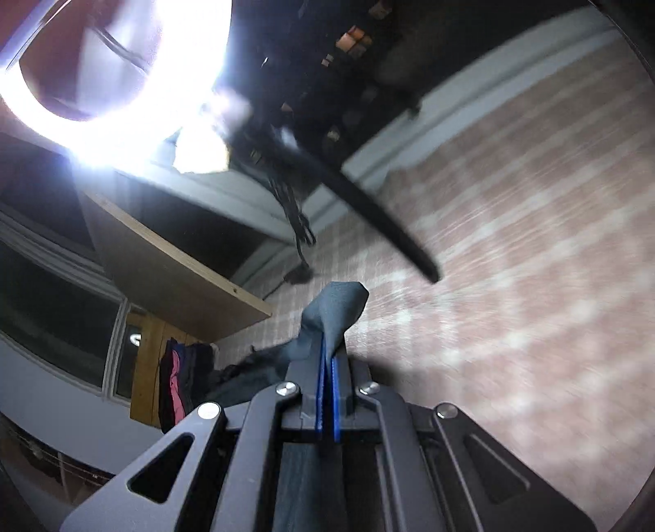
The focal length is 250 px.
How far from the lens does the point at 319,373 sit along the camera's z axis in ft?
0.296

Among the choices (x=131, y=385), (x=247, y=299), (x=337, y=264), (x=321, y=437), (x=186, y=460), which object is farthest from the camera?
(x=131, y=385)

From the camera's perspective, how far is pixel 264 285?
1.619ft

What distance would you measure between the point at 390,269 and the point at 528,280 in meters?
0.126

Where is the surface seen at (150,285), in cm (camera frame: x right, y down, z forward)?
(-42.7, 2.7, 50.0)

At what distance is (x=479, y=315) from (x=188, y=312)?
62.6cm

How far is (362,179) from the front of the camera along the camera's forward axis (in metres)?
0.308

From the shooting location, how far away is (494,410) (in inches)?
4.22

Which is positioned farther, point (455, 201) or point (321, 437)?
point (455, 201)

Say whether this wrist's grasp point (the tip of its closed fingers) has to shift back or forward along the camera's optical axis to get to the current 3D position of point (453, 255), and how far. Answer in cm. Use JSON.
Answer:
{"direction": "forward", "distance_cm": 4.2}

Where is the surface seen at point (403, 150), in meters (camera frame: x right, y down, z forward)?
(0.090, -0.144, 0.258)

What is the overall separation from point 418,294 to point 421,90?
0.222 metres

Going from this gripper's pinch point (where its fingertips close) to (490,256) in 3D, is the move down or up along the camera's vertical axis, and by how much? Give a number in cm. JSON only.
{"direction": "up", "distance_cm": 4.9}

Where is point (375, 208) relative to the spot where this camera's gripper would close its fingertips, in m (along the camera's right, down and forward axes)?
(0.031, -0.080, 0.028)

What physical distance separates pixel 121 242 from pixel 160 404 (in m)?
0.400

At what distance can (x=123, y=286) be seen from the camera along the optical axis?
0.598 m

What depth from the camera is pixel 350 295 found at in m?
0.126

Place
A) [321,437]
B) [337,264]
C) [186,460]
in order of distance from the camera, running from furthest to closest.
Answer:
1. [337,264]
2. [321,437]
3. [186,460]

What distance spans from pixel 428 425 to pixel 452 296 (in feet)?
0.393

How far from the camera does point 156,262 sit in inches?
14.97

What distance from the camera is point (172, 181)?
29.5cm

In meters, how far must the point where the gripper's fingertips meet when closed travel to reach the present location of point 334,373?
0.040

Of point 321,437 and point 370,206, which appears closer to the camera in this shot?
point 321,437

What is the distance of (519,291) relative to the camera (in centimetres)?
12.1

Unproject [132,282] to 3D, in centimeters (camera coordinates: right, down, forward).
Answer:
(-53.6, 2.3, 54.1)

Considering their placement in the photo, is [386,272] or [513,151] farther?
[386,272]

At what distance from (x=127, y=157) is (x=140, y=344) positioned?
2.477 feet
